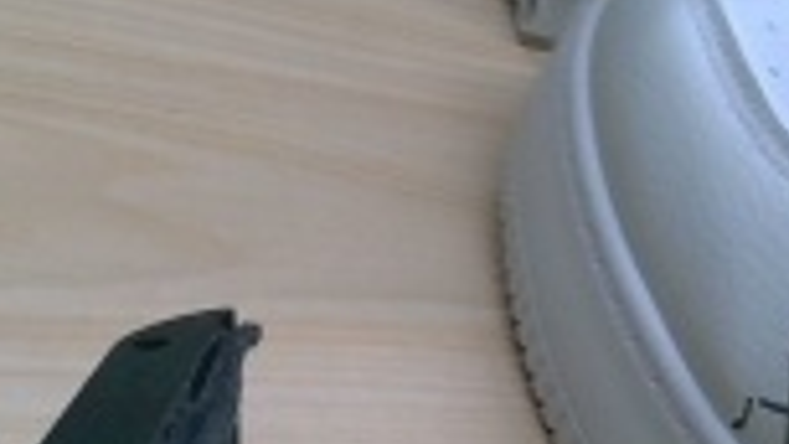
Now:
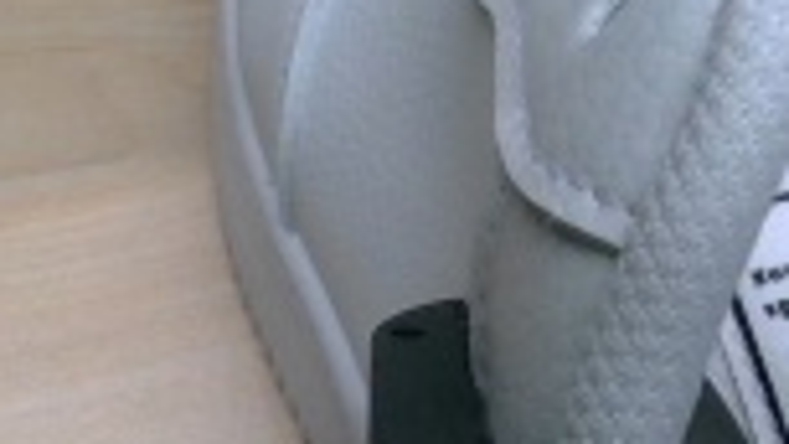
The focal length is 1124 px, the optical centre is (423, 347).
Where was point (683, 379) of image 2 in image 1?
out of view
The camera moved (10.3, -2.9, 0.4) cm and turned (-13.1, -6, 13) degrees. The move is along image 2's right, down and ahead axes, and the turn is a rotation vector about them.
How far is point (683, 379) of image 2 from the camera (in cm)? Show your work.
Match in image 1: out of view, so can't triangulate
Depth ≈ 8.0 cm
